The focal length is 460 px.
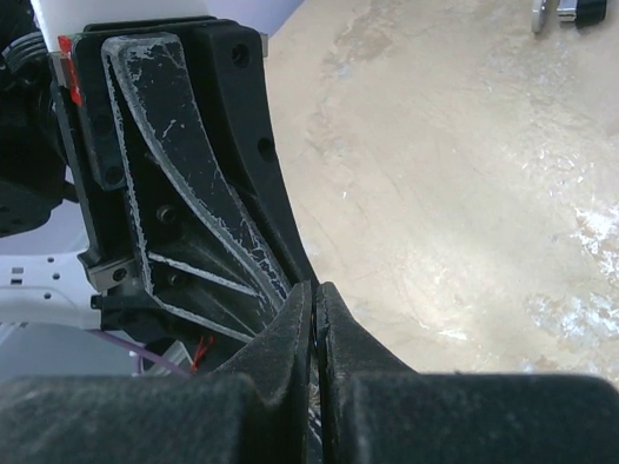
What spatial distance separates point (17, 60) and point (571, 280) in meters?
0.396

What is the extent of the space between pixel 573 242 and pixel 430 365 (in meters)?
0.161

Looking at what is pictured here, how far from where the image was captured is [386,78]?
1.778 ft

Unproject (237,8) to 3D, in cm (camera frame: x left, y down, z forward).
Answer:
(10.0, -30.8, 64.4)

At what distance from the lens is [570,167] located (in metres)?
0.404

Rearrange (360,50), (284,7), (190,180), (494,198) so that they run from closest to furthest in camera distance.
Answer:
(190,180)
(494,198)
(360,50)
(284,7)

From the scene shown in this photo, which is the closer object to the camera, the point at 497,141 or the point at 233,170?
the point at 233,170

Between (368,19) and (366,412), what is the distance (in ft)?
2.059

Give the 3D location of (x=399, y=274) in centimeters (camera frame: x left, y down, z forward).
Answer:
(-8.8, 4.2, 44.9)

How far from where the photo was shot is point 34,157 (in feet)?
0.773

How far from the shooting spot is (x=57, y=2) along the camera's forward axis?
0.469 ft

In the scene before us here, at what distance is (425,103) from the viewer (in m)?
0.503

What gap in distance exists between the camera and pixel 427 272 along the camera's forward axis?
43.6 cm

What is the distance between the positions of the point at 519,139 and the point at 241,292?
368mm

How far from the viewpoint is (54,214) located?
26.78 inches

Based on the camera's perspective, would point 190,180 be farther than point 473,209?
No

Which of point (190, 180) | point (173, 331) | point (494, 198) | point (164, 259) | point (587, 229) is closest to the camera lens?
point (190, 180)

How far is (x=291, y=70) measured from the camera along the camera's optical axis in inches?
24.74

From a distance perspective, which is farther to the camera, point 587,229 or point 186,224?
point 587,229

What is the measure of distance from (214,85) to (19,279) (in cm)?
33.0

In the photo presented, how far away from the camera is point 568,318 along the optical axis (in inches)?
14.33

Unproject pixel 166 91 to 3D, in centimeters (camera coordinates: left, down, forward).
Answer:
(4.4, -4.3, 14.4)

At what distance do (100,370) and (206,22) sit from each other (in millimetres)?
568
